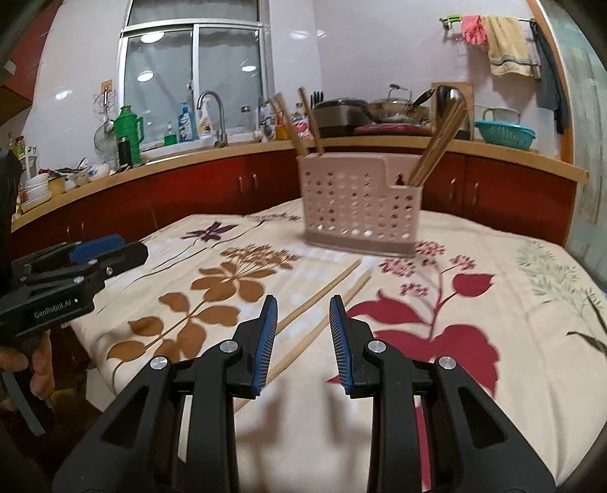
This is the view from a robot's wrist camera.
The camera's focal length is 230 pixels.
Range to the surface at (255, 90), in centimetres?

~147.9 cm.

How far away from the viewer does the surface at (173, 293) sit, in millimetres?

~281 mm.

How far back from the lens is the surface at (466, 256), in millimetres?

~307 mm.

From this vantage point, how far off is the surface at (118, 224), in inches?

~26.1 in.

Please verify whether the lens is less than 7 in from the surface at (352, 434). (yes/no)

Yes.

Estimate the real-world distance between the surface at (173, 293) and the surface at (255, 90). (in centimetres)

~173.5 cm.

